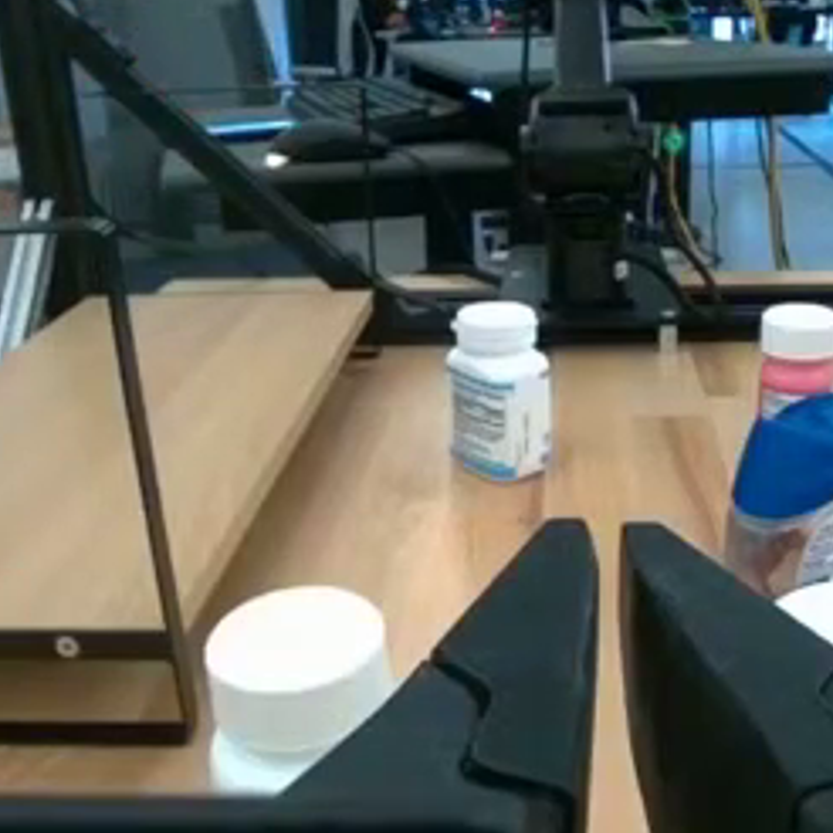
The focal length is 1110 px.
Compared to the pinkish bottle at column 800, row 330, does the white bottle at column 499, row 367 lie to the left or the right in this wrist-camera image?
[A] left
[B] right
[A]
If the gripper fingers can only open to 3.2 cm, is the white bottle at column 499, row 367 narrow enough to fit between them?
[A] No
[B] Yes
[A]
